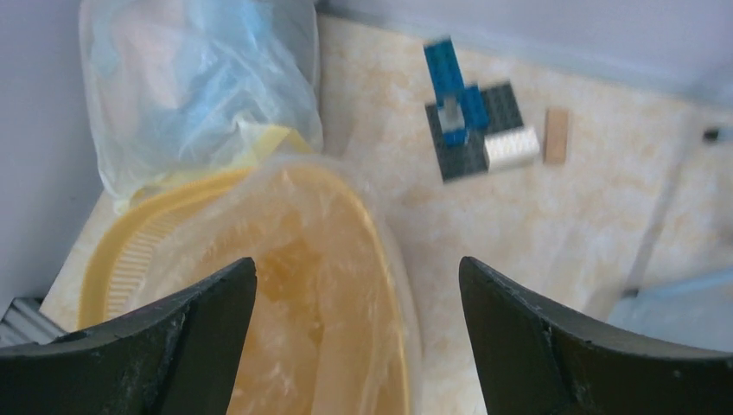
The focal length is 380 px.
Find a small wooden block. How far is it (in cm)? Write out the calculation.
Location: (558, 114)
Opposite edges: (555, 164), (558, 108)
Size in pixels = sqrt((558 - 555)^2 + (164 - 108)^2) = 56 px
True size: about 8.0 cm
Distance = focal length * true size / size in pixels = 380 * 8.0 / 56 = 54.3 cm
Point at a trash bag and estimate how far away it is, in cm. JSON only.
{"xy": [202, 73], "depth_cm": 46.1}
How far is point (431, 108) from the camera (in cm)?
56.8
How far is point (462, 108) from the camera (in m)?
0.530
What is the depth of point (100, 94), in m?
0.534
